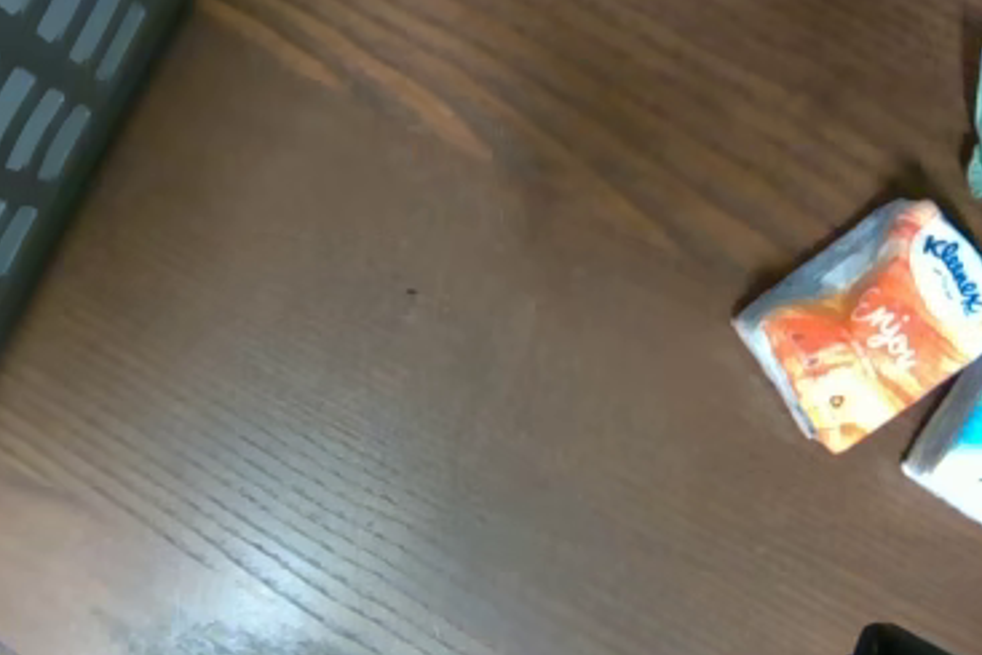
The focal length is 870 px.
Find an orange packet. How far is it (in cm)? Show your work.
Location: (892, 311)
Edges: (780, 387), (974, 250)
Size in pixels = √((974 − 780)² + (387 − 250)²) = 237 px
True size ≈ 7.4 cm
Depth = focal length × true size / size in pixels = 870 × 7.4 / 237 = 27.2 cm
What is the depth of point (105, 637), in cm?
32.5
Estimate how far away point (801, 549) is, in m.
0.31
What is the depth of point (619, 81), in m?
0.31
